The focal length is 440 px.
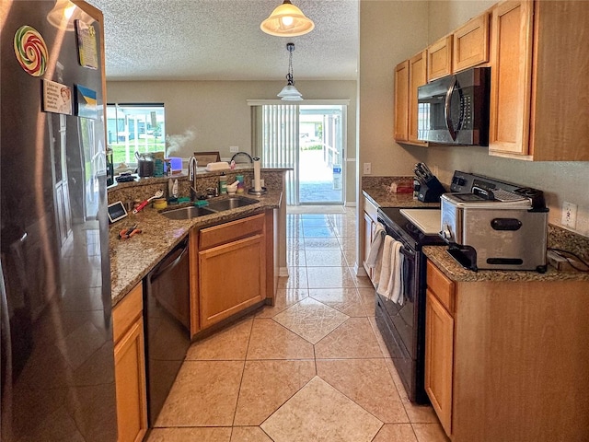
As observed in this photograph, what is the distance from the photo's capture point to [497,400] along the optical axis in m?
1.81

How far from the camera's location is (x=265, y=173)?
4168 mm

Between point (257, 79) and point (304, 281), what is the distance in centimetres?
486

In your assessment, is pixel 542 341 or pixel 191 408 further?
pixel 191 408

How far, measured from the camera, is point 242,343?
2941 mm

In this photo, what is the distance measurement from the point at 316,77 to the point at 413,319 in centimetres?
644

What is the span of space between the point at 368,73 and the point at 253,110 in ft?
14.3

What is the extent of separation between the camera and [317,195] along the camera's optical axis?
28.9 feet

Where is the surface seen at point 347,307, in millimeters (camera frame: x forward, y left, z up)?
(3578, -431, -702)

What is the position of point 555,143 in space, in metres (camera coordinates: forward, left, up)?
(1.70, -1.01, 0.30)

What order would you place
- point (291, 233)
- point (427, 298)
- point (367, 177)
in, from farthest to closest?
1. point (291, 233)
2. point (367, 177)
3. point (427, 298)

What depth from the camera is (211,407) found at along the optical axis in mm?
2244

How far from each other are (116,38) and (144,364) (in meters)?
4.39

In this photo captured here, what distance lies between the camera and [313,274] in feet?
14.5

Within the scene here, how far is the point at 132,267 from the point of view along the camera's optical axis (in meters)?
1.80

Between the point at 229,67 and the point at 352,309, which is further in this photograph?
the point at 229,67

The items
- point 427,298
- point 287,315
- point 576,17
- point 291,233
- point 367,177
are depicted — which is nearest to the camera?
point 576,17

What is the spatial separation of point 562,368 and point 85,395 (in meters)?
1.75

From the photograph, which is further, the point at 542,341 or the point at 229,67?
the point at 229,67

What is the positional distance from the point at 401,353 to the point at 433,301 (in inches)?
21.5

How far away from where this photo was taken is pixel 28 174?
0.88 metres

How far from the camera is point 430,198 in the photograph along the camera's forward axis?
131 inches

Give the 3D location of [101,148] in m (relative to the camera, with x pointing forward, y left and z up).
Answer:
(1.26, 0.55, 0.21)
